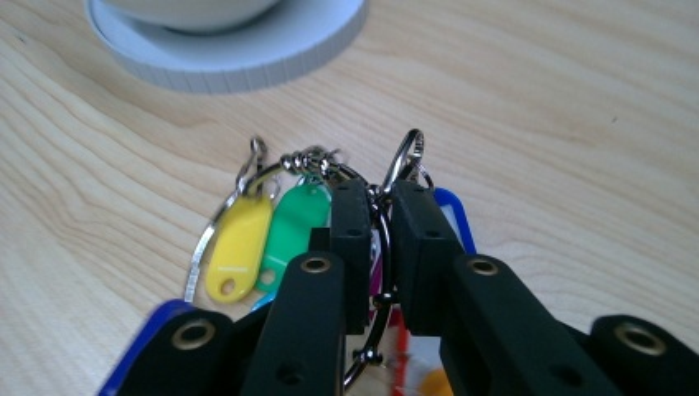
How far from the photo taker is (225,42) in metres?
0.191

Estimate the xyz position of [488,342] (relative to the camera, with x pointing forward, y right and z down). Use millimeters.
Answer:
(56, 22, 23)

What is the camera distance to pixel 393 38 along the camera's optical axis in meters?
0.213

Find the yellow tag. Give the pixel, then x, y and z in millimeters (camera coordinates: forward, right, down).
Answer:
(238,248), at (145, -45, 21)

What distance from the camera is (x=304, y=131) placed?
0.586 feet

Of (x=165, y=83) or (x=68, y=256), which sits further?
(x=165, y=83)

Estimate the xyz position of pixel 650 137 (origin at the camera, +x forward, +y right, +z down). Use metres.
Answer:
(0.179, 0.152, -0.030)

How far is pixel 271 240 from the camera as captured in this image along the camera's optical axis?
0.458ft

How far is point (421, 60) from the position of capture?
20.4 cm

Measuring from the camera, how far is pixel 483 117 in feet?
0.604

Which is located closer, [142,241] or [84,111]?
[142,241]

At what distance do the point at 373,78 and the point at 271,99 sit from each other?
0.057 m

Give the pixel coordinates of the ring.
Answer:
[248, 177]

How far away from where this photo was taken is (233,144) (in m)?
0.175

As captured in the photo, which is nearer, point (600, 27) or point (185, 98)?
point (185, 98)

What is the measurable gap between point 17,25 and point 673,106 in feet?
1.244

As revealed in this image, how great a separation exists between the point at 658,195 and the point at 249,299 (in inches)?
7.31

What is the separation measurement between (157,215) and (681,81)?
0.282 meters

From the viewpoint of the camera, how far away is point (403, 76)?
0.198 m
